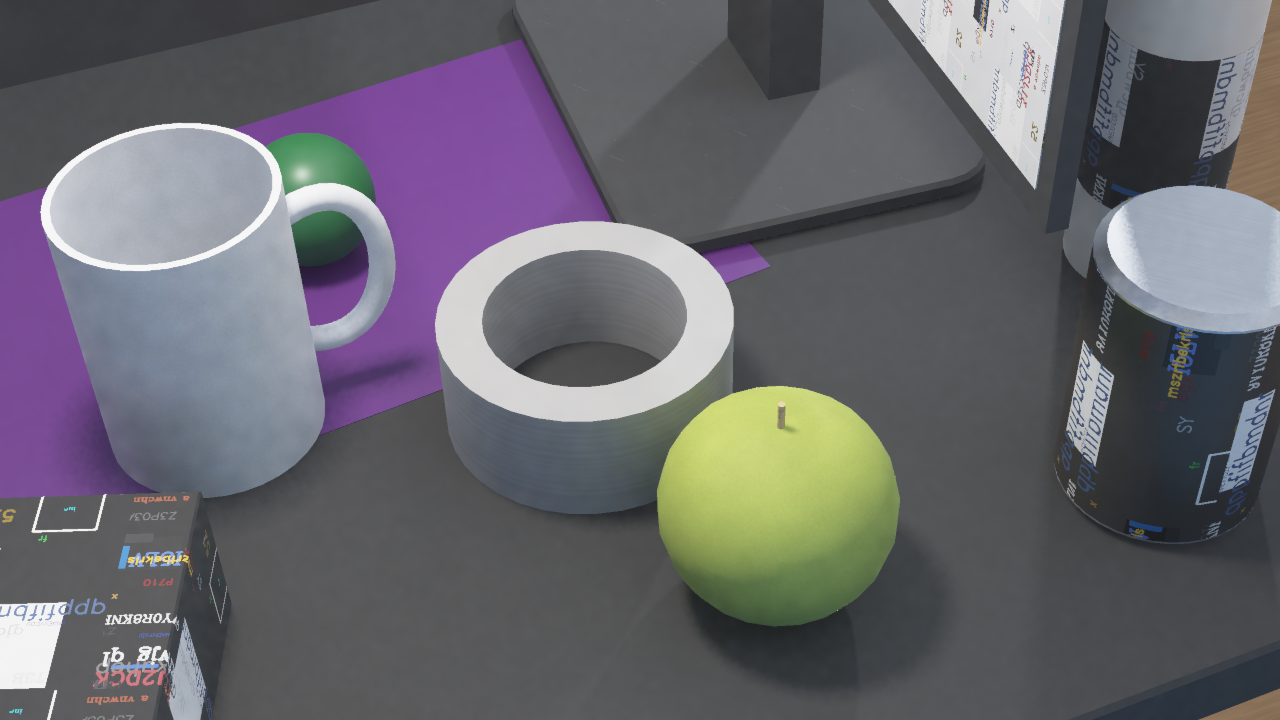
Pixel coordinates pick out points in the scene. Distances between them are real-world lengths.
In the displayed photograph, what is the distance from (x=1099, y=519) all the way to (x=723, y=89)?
0.958ft

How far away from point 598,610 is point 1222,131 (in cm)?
30.0

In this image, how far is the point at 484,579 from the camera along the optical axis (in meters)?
0.664

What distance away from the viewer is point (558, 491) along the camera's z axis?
678 mm

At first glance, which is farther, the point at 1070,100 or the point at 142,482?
the point at 142,482

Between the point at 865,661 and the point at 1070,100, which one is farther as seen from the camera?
the point at 865,661

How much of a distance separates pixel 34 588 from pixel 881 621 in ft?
0.920

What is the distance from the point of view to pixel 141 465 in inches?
27.22

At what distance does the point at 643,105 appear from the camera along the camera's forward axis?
85.3cm

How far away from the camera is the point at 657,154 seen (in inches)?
32.52

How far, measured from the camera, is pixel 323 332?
715mm

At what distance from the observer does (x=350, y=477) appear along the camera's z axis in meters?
0.702

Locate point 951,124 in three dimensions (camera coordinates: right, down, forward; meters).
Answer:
(0.139, -0.105, 0.837)

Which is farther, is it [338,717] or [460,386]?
[460,386]

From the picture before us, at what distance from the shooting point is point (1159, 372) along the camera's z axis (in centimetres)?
61.3

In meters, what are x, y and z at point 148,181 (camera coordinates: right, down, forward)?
(-0.181, -0.066, 0.689)

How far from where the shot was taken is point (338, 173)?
2.488 feet

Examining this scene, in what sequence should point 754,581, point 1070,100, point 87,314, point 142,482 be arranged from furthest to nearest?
point 142,482 > point 87,314 > point 754,581 > point 1070,100

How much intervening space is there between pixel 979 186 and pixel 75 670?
1.454 feet

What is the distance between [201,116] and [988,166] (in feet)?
1.189

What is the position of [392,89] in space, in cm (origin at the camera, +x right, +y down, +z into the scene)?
(-11.7, -12.8, 88.4)

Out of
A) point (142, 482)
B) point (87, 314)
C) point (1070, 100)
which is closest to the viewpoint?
point (1070, 100)

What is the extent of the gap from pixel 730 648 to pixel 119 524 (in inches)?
8.16
